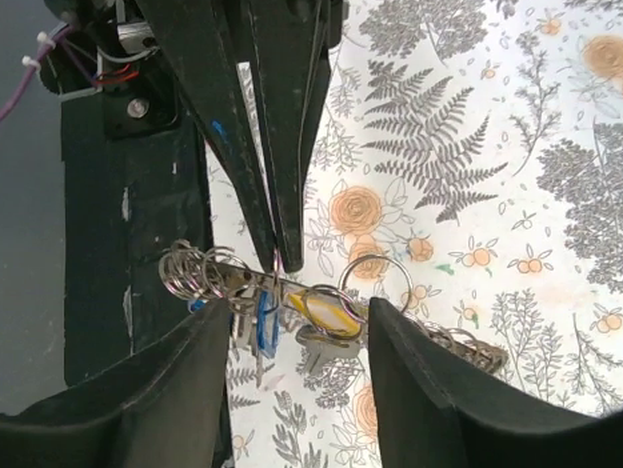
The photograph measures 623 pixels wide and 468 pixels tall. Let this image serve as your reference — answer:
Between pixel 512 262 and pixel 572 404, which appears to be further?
pixel 512 262

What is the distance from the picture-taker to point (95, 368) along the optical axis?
1.279ft

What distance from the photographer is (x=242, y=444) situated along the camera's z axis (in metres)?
0.36

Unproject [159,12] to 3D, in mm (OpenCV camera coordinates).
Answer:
(-36, -52, 124)

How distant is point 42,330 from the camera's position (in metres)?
0.41

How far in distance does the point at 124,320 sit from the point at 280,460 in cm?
15.8

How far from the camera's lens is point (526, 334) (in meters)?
0.36

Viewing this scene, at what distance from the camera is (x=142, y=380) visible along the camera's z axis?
0.278ft

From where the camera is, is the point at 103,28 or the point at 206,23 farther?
the point at 103,28

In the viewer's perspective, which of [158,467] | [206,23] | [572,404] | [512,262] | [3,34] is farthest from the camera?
[3,34]

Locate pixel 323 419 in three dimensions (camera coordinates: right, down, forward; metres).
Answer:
(0.008, 0.127, 0.356)

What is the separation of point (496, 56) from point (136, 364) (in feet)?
1.38

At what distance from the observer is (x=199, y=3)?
0.12 m

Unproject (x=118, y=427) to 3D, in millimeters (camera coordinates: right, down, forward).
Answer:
(-23, 23, 62)

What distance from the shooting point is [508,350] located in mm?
355

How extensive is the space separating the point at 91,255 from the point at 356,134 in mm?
237

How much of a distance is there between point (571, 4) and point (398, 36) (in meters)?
0.14

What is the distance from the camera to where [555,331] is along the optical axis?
0.35m

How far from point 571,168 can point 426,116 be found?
0.12 meters

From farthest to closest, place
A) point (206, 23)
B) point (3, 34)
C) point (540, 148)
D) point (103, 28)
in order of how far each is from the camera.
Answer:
point (3, 34) > point (103, 28) > point (540, 148) > point (206, 23)

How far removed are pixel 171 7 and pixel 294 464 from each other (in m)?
0.31

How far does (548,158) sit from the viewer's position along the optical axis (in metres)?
0.40

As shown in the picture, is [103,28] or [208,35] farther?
[103,28]
